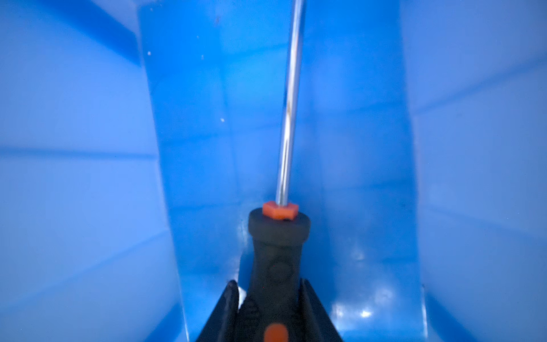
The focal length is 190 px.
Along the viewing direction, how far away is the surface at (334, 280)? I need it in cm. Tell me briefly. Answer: The range from the camera to the surface at (334, 280) is 10.5 centimetres.
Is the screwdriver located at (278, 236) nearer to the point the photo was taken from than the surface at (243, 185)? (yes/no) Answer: Yes.
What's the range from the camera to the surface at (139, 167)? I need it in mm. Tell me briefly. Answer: The surface at (139, 167) is at a depth of 98 millimetres.
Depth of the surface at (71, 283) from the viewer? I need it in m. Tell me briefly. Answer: The surface at (71, 283) appears at a camera distance of 0.070 metres.
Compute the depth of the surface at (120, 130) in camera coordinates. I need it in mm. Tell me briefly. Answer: In camera coordinates, the surface at (120, 130) has a depth of 90 millimetres.
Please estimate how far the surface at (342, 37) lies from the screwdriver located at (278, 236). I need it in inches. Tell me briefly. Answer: The straight-line distance between the surface at (342, 37) and the screwdriver located at (278, 236) is 3.5 inches.
